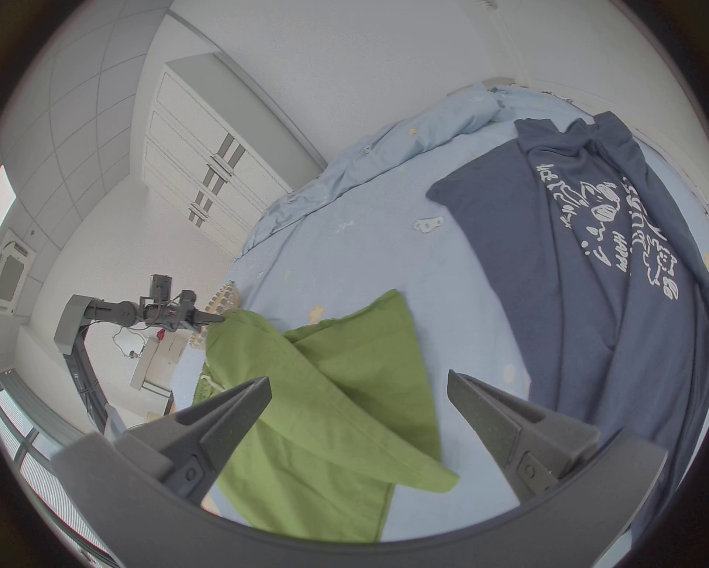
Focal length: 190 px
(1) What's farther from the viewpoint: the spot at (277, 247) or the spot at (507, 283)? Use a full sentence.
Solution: Between the spot at (507, 283) and the spot at (277, 247), the one that lies farther from the camera is the spot at (277, 247).
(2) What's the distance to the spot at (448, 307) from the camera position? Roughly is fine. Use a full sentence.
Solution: The depth at the spot at (448, 307) is 191 mm.
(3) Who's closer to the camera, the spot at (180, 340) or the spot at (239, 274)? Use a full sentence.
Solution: Between the spot at (180, 340) and the spot at (239, 274), the one closer to the camera is the spot at (239, 274).
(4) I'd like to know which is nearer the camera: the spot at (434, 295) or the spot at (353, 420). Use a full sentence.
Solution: Of the spot at (353, 420) and the spot at (434, 295), the one nearer the lens is the spot at (353, 420).
